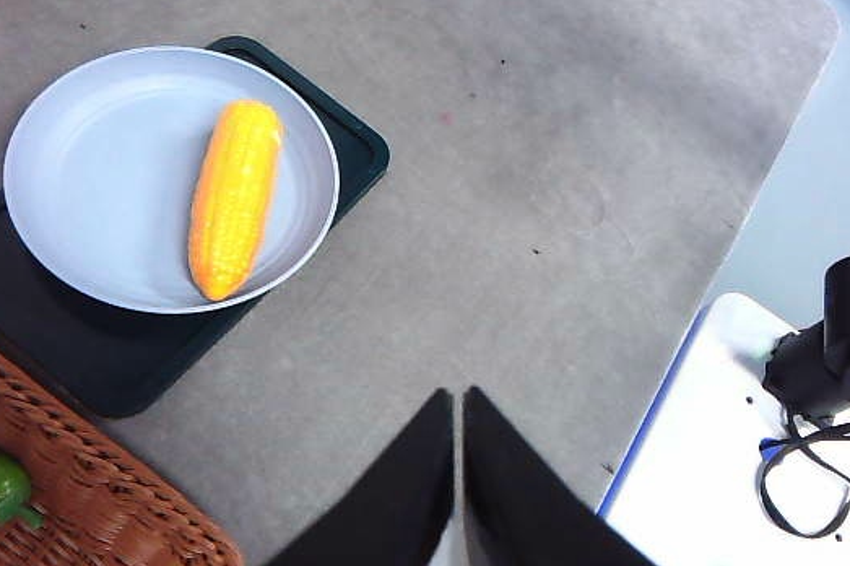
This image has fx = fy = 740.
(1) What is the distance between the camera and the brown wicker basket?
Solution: 38.0 cm
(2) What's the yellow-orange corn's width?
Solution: 4.9 cm
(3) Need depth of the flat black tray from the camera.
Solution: 43.6 cm
